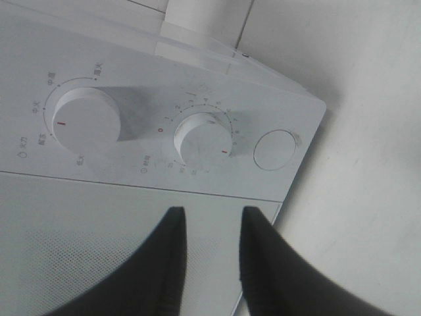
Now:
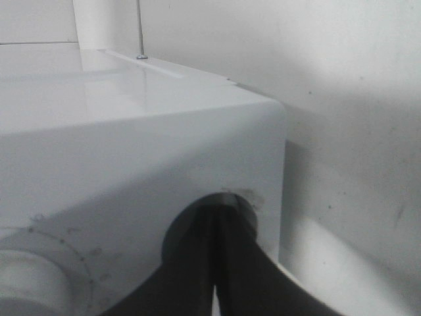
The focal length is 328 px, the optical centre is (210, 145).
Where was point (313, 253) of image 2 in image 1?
[311, 181]
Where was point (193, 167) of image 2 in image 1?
[282, 116]
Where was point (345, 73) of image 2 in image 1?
[355, 102]
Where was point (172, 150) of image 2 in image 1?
[278, 105]
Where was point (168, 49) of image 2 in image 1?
[259, 55]
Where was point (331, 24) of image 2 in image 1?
[358, 80]
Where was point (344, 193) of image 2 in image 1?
[336, 153]
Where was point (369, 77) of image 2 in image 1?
[364, 106]
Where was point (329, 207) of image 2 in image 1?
[327, 159]
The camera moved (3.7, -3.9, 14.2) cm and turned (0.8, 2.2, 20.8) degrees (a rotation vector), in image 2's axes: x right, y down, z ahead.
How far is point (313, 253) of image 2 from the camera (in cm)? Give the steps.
Same point in image 1: (311, 181)
Lens distortion: small
Corrected for the turn = (311, 181) rotated by (-0.8, -2.2, -20.8) degrees = (305, 150)
Shift in y = 150 - 253 = -103 px
Pixels from centre = 150 - 145 = 5 px
Depth = (focal length · move down - pixels from centre · move ahead) / shift = (328 · (-3.9) - 5 · 14.2) / (-103) = (-1279.2 - 71) / (-103) = -1350.2 / (-103) = 13.1 cm
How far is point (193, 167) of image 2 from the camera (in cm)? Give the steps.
Same point in image 1: (282, 116)
Lens distortion: small
Corrected for the turn = (282, 116) rotated by (-0.8, -2.2, -20.8) degrees = (255, 99)
Shift in y = 99 - 167 = -68 px
Pixels from centre = 99 - 145 = -46 px
Depth = (focal length · move down - pixels from centre · move ahead) / shift = (328 · (-3.9) - (-46) · 14.2) / (-68) = (-1279.2 - (-653.2)) / (-68) = -626 / (-68) = 9.2 cm
